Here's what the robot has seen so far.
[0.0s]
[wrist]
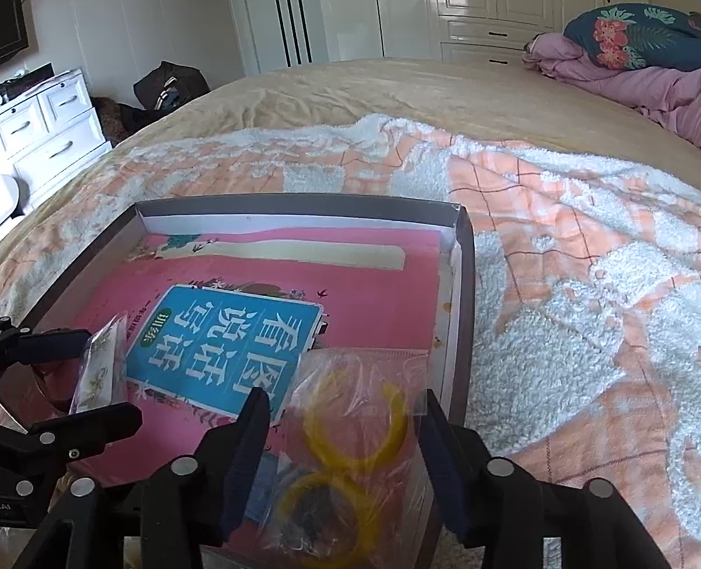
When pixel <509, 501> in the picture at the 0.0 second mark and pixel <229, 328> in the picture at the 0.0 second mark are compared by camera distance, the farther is pixel <229, 328> in the picture at the 0.0 second mark.
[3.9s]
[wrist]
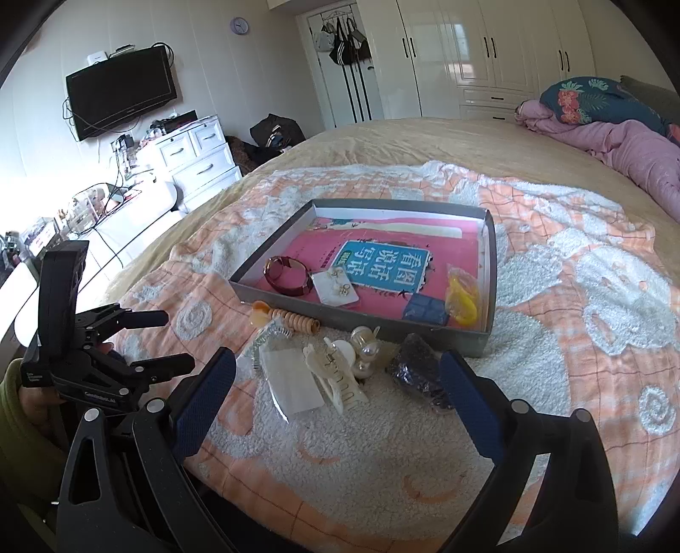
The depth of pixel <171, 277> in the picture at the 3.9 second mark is 430 mm.
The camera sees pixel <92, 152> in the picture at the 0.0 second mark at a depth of 1217 mm.
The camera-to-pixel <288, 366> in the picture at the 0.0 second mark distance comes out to 189 mm.
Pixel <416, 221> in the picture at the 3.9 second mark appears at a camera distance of 387 mm.
